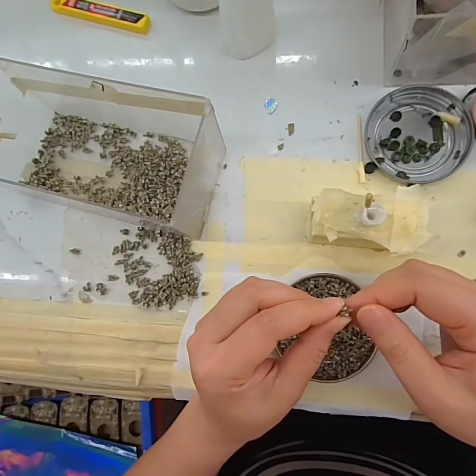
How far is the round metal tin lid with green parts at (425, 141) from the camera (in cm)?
26.1
